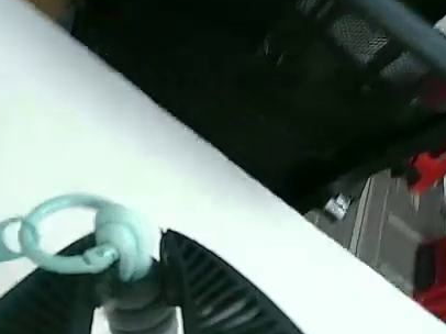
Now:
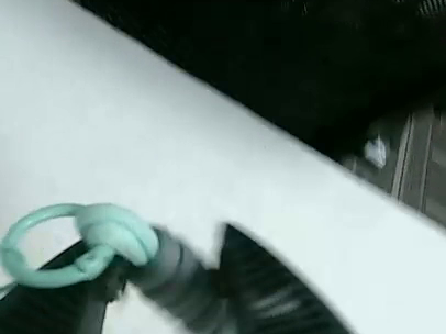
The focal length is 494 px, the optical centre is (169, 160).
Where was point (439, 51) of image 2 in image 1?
[399, 111]
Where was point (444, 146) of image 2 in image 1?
[399, 210]
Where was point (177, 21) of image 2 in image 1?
[160, 60]
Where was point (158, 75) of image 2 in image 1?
[139, 105]
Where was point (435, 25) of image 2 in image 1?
[396, 87]
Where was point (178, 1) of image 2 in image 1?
[163, 41]
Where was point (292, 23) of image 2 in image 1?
[268, 73]
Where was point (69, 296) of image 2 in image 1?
on the gripper
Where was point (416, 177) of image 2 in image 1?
[372, 237]
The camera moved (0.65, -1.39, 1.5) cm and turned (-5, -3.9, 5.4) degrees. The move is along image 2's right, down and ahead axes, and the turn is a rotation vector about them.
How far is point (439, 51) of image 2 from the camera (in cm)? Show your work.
In image 1: (399, 111)
Lens distortion: small
Without the rotation = (399, 111) rotated by (5, 3.9, -5.4) degrees = (437, 40)
Parallax in y = 40 − 51 = -11 px
Pixels from centre = 40 − 160 = -120 px
Depth = (focal length × move down − pixels from centre × move ahead) / parallax = (494 × (-1.39) − (-120) × 1.5) / (-11) = (-686.66 − (-180)) / (-11) = -506.66 / (-11) = 46.1 cm
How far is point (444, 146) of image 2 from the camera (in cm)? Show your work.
In image 1: (399, 210)
Lens distortion: small
Without the rotation = (399, 210) rotated by (5, 3.9, -5.4) degrees = (442, 144)
Parallax in x = 442 − 444 = -2 px, too small to triangulate
Depth by eye ≈ 173.6 cm
